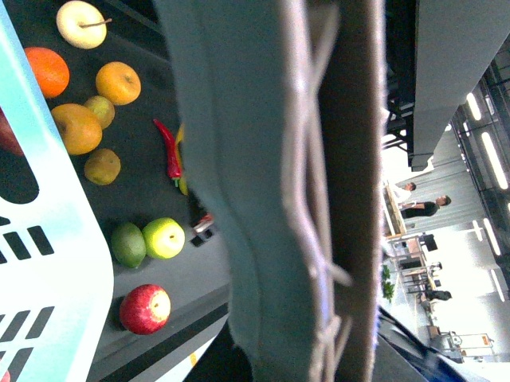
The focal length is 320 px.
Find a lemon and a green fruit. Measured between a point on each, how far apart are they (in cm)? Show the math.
Lemon: pixel (103, 162), depth: about 52.7 cm
Green fruit: pixel (128, 243), depth: about 52.5 cm
Difference across the image: about 14.0 cm
Depth difference = 52.7 - 52.5 = 0.2 cm
Total distance = sqrt(difference across the image^2 + depth difference^2) = sqrt(14.0^2 + 0.2^2) = 14.0 cm
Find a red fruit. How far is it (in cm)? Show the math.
Location: (146, 305)
Edge pixels: (119, 309), (170, 309)
Size in the image = 170 - 119 = 51 px
Physical size: about 7.8 cm
Depth = focal length * physical size / size in the image = 320 * 7.8 / 51 = 48.9 cm
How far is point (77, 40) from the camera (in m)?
0.560
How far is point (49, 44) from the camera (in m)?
0.537
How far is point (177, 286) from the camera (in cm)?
64.2
